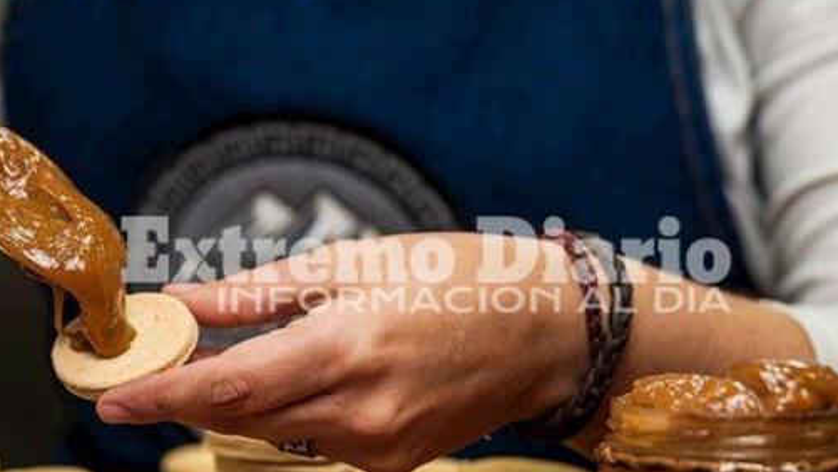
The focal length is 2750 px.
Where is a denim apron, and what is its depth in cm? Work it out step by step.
Location: (360, 72)
Edges: (4, 72), (696, 72)
Apparent span = 696 - 4 = 692 px
Physical span ≈ 28.5 cm
Depth = focal length * physical span / apparent span = 2750 * 28.5 / 692 = 113.3 cm
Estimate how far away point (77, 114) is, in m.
1.165
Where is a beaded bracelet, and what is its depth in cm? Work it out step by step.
Location: (597, 337)
Edges: (569, 437), (608, 246)
Apparent span = sqrt((608 - 569)^2 + (437 - 246)^2) = 195 px
Physical span ≈ 6.3 cm
Depth = focal length * physical span / apparent span = 2750 * 6.3 / 195 = 88.8 cm
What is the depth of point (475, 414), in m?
0.870
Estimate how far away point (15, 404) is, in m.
1.466
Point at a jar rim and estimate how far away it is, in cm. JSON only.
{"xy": [746, 442], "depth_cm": 75.9}
